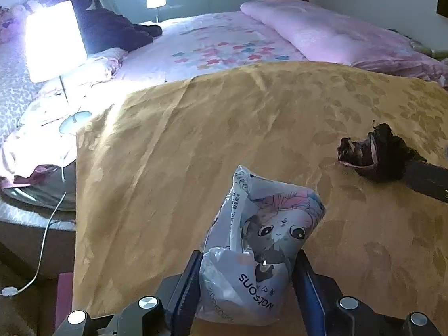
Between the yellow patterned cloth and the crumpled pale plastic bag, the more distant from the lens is the yellow patterned cloth.
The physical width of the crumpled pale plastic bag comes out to 1.6 in.
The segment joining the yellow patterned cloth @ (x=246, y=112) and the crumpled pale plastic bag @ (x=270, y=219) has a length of 6.2 in.
